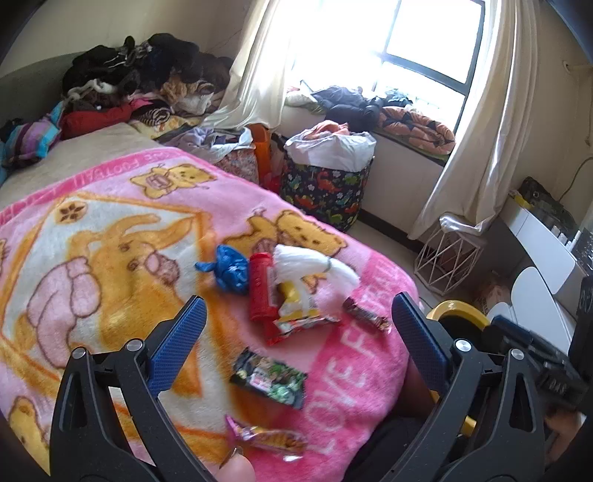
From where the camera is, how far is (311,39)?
1742mm

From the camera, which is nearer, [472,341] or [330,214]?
[472,341]

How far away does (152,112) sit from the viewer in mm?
1117

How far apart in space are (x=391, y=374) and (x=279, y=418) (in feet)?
0.55

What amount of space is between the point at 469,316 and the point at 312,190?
1025 millimetres

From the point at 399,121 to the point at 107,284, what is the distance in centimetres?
160.9

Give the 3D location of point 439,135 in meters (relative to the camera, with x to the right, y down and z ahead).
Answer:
(0.910, -0.638, 1.139)

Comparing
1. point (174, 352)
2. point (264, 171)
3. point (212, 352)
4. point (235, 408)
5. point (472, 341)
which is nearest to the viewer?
point (174, 352)

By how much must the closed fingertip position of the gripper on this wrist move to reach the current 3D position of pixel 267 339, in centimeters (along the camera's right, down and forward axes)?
(-3.2, 8.4, 11.0)

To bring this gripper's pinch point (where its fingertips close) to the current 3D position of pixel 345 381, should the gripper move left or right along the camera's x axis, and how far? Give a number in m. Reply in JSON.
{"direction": "right", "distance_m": 0.057}

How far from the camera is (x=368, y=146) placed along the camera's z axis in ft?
3.81

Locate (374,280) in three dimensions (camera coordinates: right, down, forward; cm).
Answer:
(13.9, 7.9, 38.5)

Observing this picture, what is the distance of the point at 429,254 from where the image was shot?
52.09 inches

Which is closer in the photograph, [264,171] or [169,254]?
[169,254]

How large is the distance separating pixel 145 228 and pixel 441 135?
1.56 metres

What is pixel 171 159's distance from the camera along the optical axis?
606mm

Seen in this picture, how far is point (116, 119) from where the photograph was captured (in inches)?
36.98

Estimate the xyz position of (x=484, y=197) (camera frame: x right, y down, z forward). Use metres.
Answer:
(1.029, -0.209, 0.921)

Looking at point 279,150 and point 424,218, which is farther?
point 279,150

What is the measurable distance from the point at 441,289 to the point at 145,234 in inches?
58.84

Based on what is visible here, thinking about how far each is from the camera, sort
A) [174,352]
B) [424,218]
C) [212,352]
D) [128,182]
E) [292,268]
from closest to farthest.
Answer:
[174,352], [212,352], [292,268], [128,182], [424,218]

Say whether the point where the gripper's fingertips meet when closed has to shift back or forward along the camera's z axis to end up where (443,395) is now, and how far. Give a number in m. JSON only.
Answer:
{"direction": "back", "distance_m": 0.086}

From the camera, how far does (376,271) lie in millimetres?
404

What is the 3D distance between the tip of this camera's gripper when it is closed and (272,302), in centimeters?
14.2

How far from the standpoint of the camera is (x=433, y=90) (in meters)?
1.48

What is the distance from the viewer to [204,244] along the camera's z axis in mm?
331

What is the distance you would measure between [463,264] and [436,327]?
139.2 cm
